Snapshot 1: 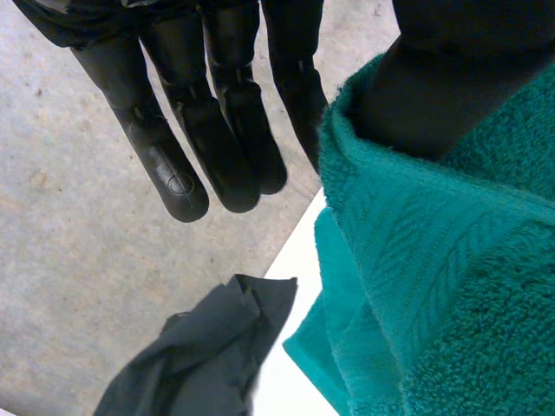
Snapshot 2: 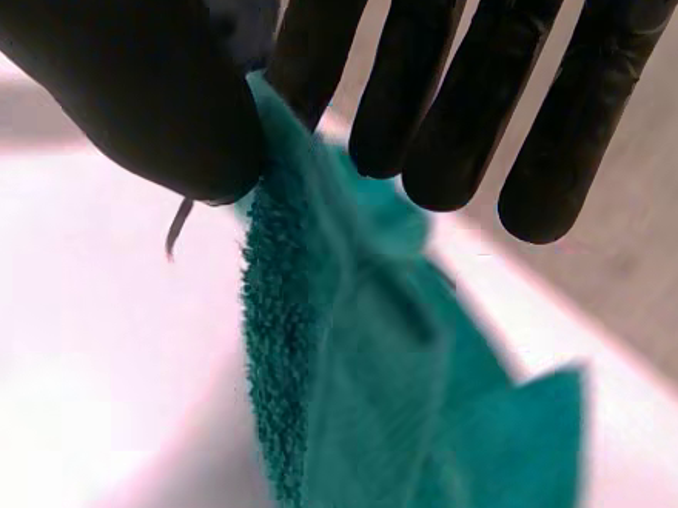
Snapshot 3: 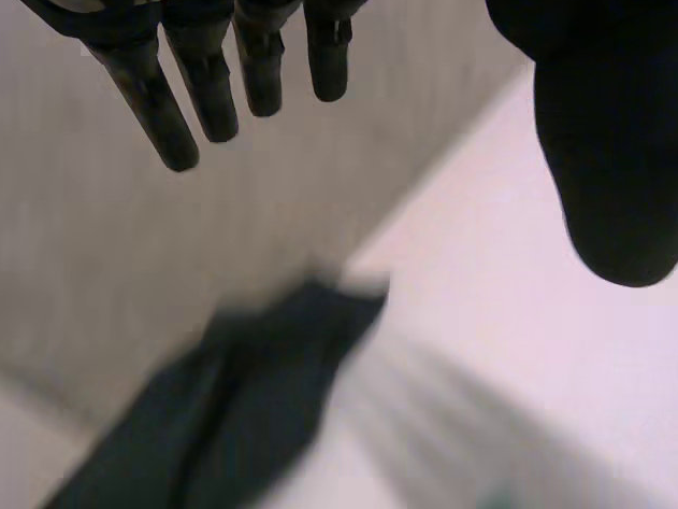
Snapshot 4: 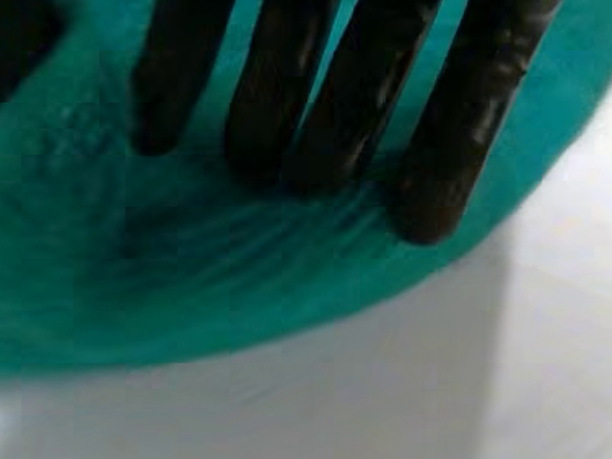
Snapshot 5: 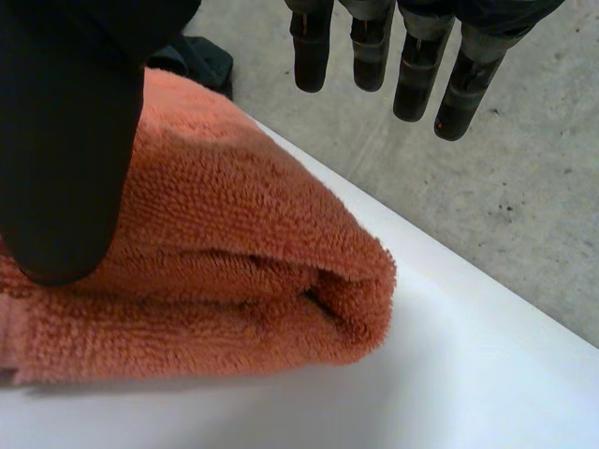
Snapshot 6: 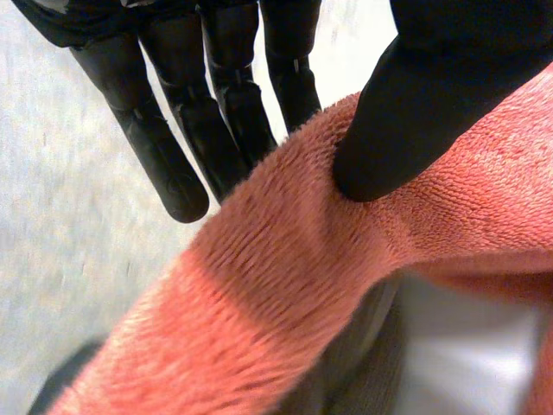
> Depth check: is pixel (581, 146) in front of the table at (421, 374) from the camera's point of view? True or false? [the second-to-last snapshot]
false
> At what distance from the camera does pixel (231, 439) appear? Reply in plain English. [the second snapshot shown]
Along the camera's viewing axis, pixel (231, 439) is 0.326 meters out.
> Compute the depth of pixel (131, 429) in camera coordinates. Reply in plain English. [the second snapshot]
The z-distance from the camera to pixel (131, 429) is 0.306 meters.
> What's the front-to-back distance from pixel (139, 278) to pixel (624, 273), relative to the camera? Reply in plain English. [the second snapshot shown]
With pixel (139, 278) set to zero depth, pixel (624, 273) sits at 0.259 meters.
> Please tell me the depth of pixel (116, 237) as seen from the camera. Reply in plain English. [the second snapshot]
The estimated depth of pixel (116, 237) from the camera is 0.411 meters.
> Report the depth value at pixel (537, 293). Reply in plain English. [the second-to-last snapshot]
From the lens, pixel (537, 293) is about 0.403 meters away.
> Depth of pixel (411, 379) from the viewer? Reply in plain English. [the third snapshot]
By my estimate, pixel (411, 379) is 0.349 meters from the camera.
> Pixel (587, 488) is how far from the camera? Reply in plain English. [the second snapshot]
The z-distance from the camera to pixel (587, 488) is 0.423 meters.
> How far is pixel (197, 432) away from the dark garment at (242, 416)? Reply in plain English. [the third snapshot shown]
The estimated distance from the dark garment at (242, 416) to pixel (197, 432) is 0.039 meters.
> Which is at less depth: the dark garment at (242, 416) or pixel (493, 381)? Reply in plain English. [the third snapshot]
Looking at the dark garment at (242, 416) and pixel (493, 381), what sits nearer the lens is pixel (493, 381).
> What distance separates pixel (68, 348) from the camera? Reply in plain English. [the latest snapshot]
From where the picture was taken, pixel (68, 348) is about 0.518 meters away.
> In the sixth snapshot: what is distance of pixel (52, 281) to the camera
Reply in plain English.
The distance from the camera to pixel (52, 281) is 0.506 meters.
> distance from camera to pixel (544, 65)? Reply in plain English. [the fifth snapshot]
The distance between the lens and pixel (544, 65) is 0.404 meters.
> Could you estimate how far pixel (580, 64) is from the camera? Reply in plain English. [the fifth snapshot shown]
The distance between the lens and pixel (580, 64) is 0.384 meters.
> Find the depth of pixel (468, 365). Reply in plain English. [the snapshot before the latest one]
Relative to the camera, pixel (468, 365) sits at a depth of 0.198 meters.
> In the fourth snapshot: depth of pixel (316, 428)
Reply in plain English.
The z-distance from the camera to pixel (316, 428) is 0.107 meters.
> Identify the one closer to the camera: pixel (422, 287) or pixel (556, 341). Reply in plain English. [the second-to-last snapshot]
Of the two, pixel (422, 287) and pixel (556, 341), the one nearest the camera is pixel (422, 287).
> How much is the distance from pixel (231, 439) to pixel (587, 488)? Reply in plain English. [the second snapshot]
Taking depth into account, pixel (231, 439) and pixel (587, 488) are 0.257 meters apart.
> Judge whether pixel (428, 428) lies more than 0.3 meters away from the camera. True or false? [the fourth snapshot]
false
